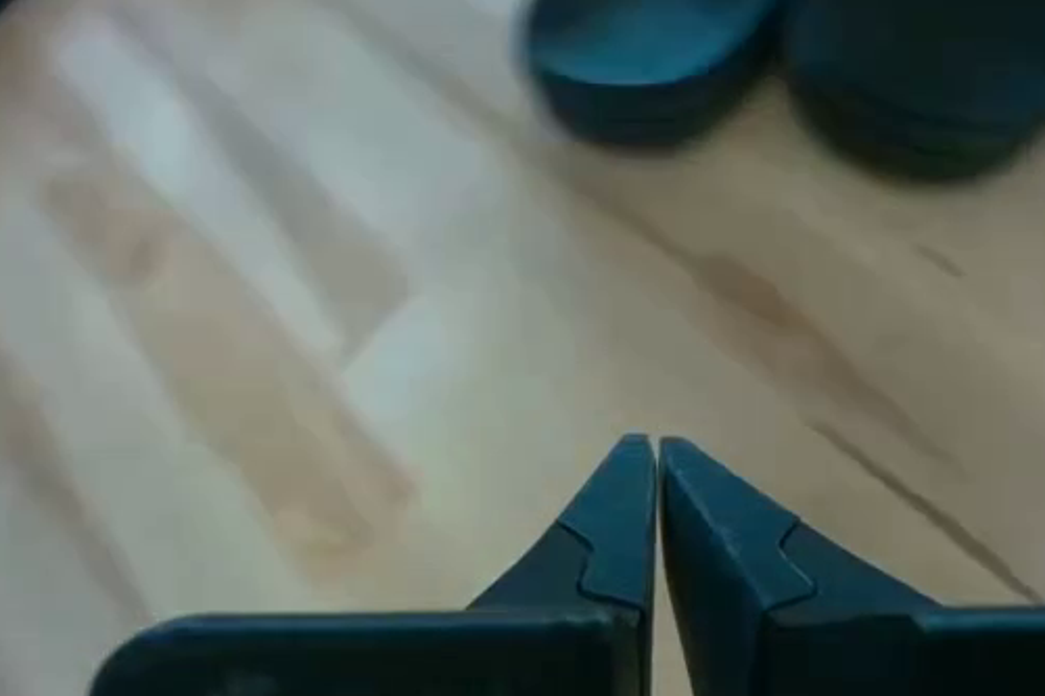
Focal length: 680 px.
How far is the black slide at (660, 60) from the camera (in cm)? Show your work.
Physical size ~ 6.9 cm
Edge pixels: (527, 60), (765, 60)
Size in pixels = 765 - 527 = 238 px
Distance from the camera = focal length * physical size / size in pixels = 680 * 6.9 / 238 = 19.7 cm
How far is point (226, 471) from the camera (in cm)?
21.4
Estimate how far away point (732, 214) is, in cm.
20.1
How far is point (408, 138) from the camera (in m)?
0.238
